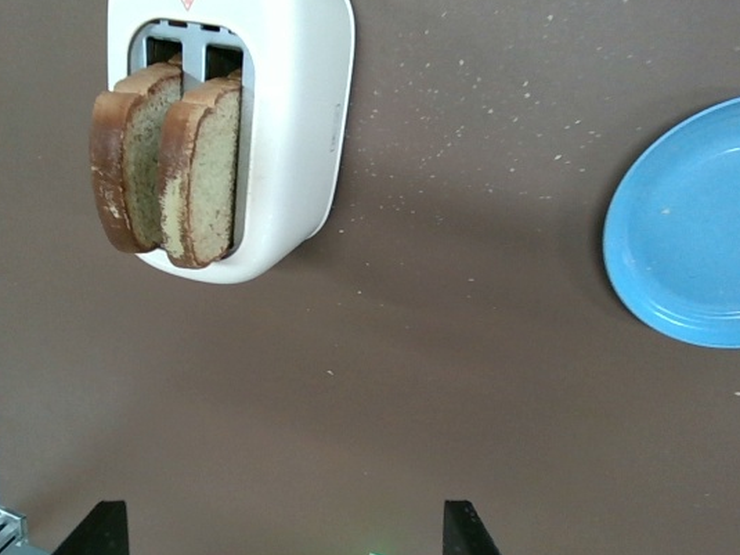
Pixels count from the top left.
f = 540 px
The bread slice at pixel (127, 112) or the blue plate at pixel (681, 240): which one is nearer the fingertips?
bread slice

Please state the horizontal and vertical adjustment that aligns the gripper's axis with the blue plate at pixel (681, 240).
right by 30.2 cm and up by 9.4 cm

